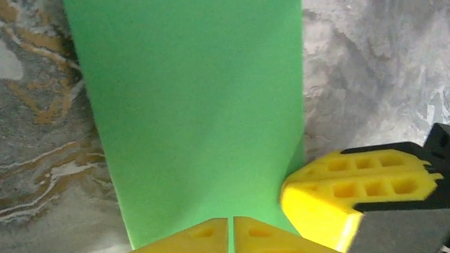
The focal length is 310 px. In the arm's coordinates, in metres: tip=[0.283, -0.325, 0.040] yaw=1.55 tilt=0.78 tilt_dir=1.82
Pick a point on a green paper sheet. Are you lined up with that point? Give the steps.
Green paper sheet: at (190, 56)
Spot straight below the gripper: (183, 204)
Offset right in the picture ~ 0.003 m
Offset up in the picture ~ 0.052 m
Picture right, in the arm's axes = (cos(yaw), sin(yaw)) = (cos(1.55), sin(1.55)) = (0.021, 1.000)
Picture up, in the arm's axes = (-sin(yaw), cos(yaw)) = (-1.000, 0.021)
Move = offset right * picture right + offset up * picture up = 0.003 * (0.021, 1.000) + 0.052 * (-1.000, 0.021) = (-0.052, 0.004) m
New position = tip + move = (0.283, -0.325) + (-0.052, 0.004) = (0.231, -0.321) m
Distance to move = sqrt((-0.052)**2 + 0.004**2) = 0.052 m
Lined up (within 0.02 m)? 0.052 >= 0.02, so no
